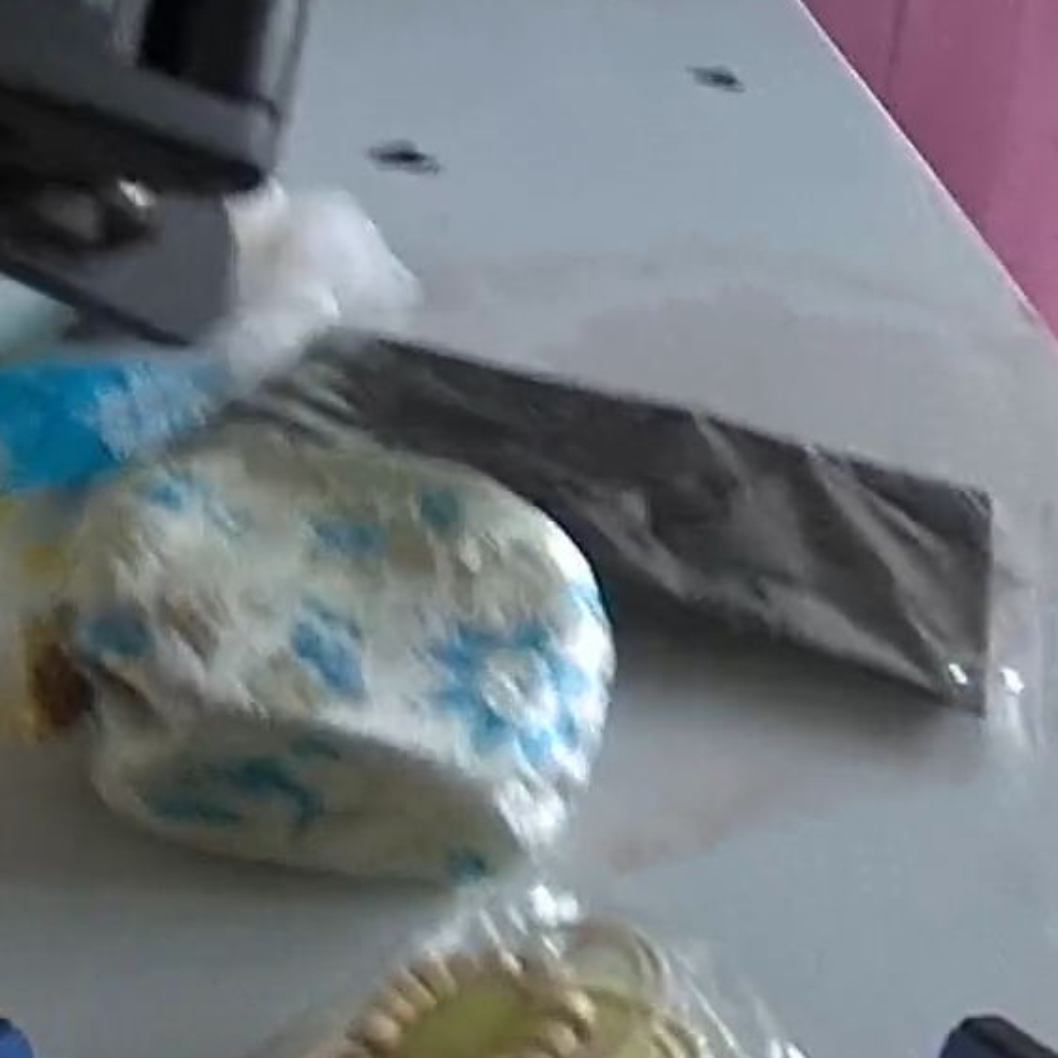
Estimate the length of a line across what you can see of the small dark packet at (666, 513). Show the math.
Real size: about 17.1 cm
Endpoints: (251, 394), (991, 607)
Size in the image = sqrt((991 - 251)^2 + (607 - 394)^2) = 770 px
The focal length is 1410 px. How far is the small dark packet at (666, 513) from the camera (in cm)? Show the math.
Distance from the camera = focal length * real size / size in the image = 1410 * 17.1 / 770 = 31.3 cm
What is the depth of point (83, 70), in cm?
8.0
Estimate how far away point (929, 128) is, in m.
1.617
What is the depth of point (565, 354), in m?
0.364
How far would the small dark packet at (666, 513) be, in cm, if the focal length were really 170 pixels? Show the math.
Distance from the camera = focal length * real size / size in the image = 170 * 17.1 / 770 = 3.8 cm
